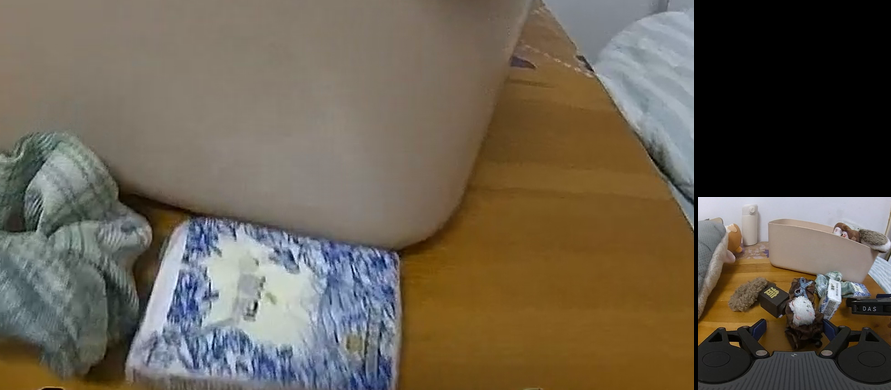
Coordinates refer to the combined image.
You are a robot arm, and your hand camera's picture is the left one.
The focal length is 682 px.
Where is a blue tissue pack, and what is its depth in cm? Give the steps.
Pixel: (269, 318)
Opposite edges: (148, 298), (401, 348)
Span in pixels = sqrt((401 - 148)^2 + (348 - 298)^2) = 258 px
Real span: about 6.5 cm
Distance = focal length * real span / span in pixels = 682 * 6.5 / 258 = 17.2 cm
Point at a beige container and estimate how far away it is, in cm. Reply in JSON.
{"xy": [161, 1], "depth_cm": 15.4}
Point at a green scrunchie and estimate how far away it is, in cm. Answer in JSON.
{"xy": [5, 263], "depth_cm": 13.5}
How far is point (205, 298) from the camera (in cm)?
17.1
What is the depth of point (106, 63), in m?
0.173
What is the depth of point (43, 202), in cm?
16.7
